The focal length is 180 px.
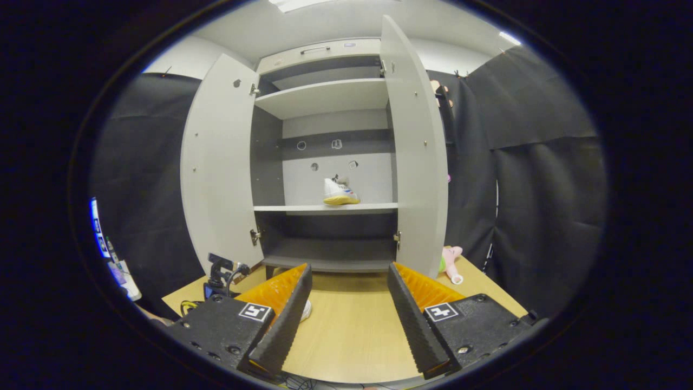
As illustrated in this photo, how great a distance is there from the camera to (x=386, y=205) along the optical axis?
0.43 meters

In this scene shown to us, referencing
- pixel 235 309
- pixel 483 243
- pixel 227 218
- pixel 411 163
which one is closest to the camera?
pixel 235 309

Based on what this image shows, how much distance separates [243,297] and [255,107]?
672 mm

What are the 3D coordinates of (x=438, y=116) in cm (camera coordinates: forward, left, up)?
(18.7, -12.2, 12.8)

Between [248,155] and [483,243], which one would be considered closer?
[248,155]

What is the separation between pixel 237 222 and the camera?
42.4cm

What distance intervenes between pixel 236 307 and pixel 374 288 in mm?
548

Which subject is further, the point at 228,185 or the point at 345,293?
the point at 345,293

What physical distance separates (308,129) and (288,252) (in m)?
0.59

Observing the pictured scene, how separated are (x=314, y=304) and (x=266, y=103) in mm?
803

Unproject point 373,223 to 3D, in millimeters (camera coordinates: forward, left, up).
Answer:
(703, -105, -113)

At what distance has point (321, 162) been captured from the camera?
2.376ft

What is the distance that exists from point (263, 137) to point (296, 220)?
0.43m

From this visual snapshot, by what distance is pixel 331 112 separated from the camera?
2.258 feet

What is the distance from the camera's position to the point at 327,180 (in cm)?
48.3

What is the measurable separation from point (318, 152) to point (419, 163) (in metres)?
0.54

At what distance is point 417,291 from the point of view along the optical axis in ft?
0.32

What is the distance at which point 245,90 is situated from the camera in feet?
1.29

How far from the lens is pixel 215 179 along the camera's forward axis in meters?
0.34

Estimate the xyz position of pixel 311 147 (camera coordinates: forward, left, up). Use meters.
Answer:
(0.721, 0.166, 0.262)

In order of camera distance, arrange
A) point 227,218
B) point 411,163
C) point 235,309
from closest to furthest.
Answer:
point 235,309 < point 411,163 < point 227,218

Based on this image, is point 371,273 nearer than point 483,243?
Yes

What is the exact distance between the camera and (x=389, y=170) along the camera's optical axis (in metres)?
0.69
